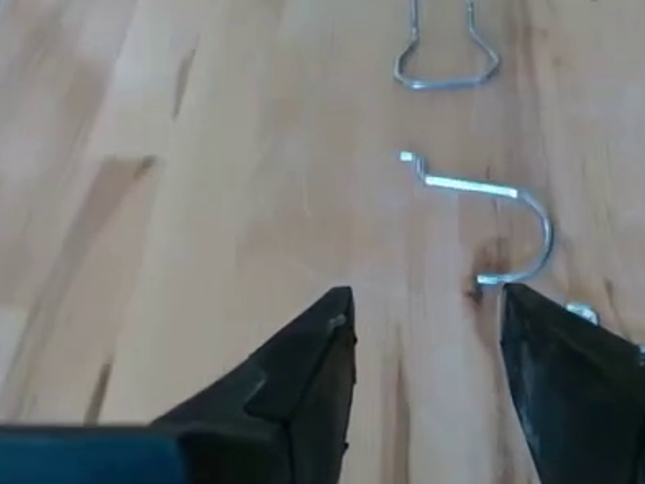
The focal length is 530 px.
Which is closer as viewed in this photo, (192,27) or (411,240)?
(411,240)

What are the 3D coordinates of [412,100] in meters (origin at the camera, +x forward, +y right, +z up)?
(0.232, 0.041, 0.063)

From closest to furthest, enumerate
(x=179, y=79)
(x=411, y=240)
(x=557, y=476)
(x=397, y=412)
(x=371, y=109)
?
1. (x=557, y=476)
2. (x=397, y=412)
3. (x=411, y=240)
4. (x=371, y=109)
5. (x=179, y=79)

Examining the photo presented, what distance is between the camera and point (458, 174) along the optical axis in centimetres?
21.1

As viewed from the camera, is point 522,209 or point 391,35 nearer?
point 522,209

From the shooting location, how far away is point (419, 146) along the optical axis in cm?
22.2

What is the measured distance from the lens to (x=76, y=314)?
0.226m

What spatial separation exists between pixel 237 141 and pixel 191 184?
1.10 inches

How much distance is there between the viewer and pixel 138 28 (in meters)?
0.295

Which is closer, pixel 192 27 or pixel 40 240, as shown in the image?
pixel 40 240

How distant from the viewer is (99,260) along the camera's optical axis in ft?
0.771

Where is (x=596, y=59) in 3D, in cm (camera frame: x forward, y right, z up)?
(21.9, 12.0, 8.0)

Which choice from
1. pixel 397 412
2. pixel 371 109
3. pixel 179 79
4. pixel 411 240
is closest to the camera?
pixel 397 412

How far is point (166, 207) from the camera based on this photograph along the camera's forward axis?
0.239 metres

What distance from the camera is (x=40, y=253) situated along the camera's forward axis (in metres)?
0.243

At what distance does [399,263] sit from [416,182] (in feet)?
0.118

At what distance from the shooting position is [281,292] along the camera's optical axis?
0.684ft

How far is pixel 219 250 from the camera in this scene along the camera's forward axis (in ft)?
0.732

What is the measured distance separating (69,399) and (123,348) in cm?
2.6

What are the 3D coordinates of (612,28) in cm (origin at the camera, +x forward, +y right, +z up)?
(22.4, 13.1, 9.7)

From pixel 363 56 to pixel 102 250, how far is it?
5.74 inches

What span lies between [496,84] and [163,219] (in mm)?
157

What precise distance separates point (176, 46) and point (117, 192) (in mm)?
88
